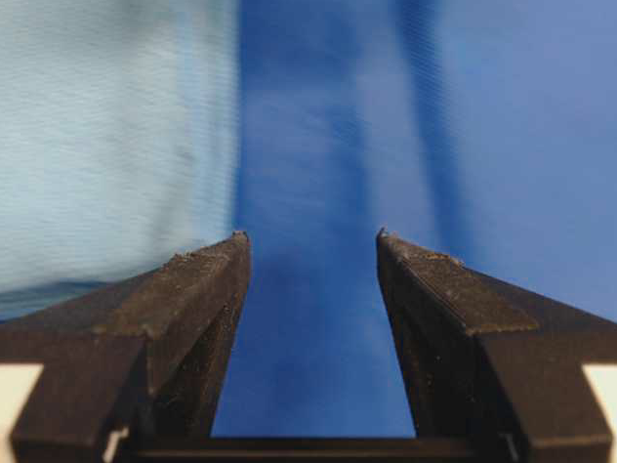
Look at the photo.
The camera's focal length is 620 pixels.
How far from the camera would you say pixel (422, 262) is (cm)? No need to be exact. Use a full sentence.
The z-distance from the camera to pixel (422, 262) is 12cm.

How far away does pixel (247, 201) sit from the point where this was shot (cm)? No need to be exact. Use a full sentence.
From the look of it, pixel (247, 201) is 19cm from the camera.

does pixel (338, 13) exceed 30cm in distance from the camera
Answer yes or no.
no

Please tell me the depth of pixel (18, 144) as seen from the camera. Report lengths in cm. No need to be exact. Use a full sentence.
From the look of it, pixel (18, 144) is 19cm from the camera.

